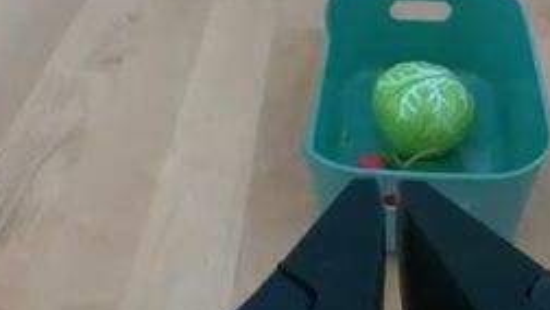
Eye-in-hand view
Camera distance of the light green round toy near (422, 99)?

32.9 centimetres.

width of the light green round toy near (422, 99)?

4.3 centimetres.

